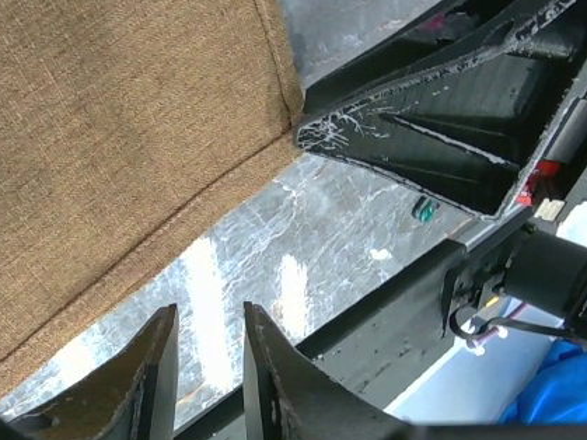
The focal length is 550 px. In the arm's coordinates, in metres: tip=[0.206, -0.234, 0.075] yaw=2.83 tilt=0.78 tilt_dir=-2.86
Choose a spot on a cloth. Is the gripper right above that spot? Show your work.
Cloth: at (16, 105)
Spot straight below the gripper: (93, 236)
Offset right in the picture: about -0.020 m
Offset up in the picture: about 0.049 m
Picture right, in the arm's axes = (cos(yaw), sin(yaw)) = (cos(2.83), sin(2.83)) = (-0.952, 0.307)
Picture up, in the arm's axes = (-sin(yaw), cos(yaw)) = (-0.307, -0.952)
Move = offset right * picture right + offset up * picture up = -0.020 * (-0.952, 0.307) + 0.049 * (-0.307, -0.952) = (0.004, -0.053) m
Goal = tip + move = (0.206, -0.234) + (0.004, -0.053) = (0.210, -0.287) m
Length of the move = sqrt(0.004^2 + (-0.053)^2) = 0.053 m
Lined up (within 0.02 m)? 0.053 >= 0.02, so no
